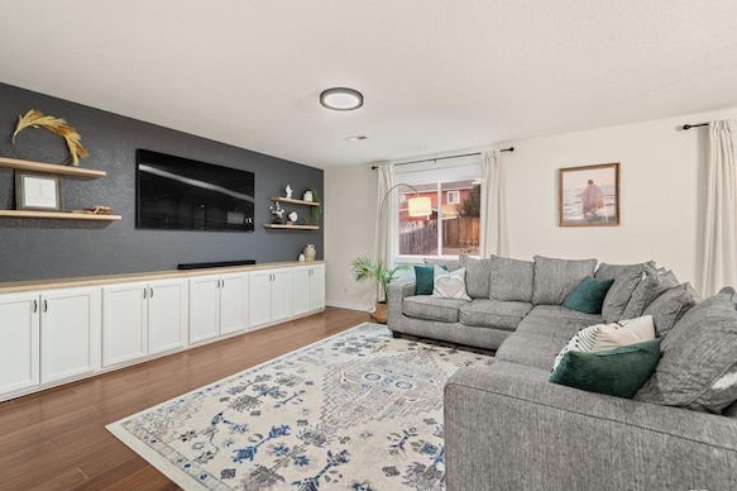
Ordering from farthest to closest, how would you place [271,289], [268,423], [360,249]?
1. [360,249]
2. [271,289]
3. [268,423]

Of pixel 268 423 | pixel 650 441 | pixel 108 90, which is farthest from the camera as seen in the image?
pixel 108 90

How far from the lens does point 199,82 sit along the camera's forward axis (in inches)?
106

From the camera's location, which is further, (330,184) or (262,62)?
(330,184)

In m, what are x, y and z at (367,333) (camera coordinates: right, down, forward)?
(-0.02, 1.08, 4.28)

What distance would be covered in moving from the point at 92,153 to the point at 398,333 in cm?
369

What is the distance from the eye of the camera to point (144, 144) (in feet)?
12.0

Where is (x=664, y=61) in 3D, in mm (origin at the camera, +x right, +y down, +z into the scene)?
(2070, -1290, 2372)

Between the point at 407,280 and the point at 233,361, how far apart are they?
7.17 feet

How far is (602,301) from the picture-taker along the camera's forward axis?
3140 mm

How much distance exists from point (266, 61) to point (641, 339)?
107 inches

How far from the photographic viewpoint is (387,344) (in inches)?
151

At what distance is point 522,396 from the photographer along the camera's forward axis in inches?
45.9

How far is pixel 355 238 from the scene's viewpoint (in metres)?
5.85

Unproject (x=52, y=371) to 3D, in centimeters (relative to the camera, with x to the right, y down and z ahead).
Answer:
(-250, 99, 272)

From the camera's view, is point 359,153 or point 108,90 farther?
point 359,153

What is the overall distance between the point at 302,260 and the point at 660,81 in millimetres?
4676

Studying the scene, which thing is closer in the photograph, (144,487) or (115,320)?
(144,487)

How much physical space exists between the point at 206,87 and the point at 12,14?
1.13 meters

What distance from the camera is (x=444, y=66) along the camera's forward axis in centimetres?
242

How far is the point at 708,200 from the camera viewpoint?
3.33 m

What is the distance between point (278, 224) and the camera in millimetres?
5193

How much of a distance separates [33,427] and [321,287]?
3626mm
